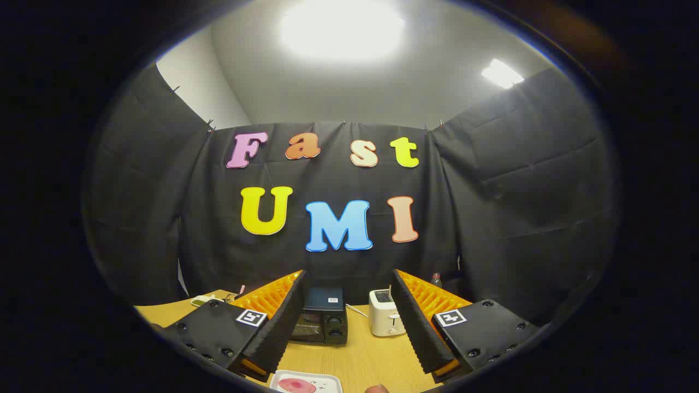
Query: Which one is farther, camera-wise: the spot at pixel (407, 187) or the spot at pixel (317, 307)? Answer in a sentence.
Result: My answer is the spot at pixel (407, 187).
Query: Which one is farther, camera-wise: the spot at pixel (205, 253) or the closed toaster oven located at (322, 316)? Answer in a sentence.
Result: My answer is the spot at pixel (205, 253).
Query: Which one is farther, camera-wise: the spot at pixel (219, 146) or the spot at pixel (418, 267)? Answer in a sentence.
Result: My answer is the spot at pixel (219, 146).
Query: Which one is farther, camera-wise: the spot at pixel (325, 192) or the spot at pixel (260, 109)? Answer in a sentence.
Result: My answer is the spot at pixel (260, 109).
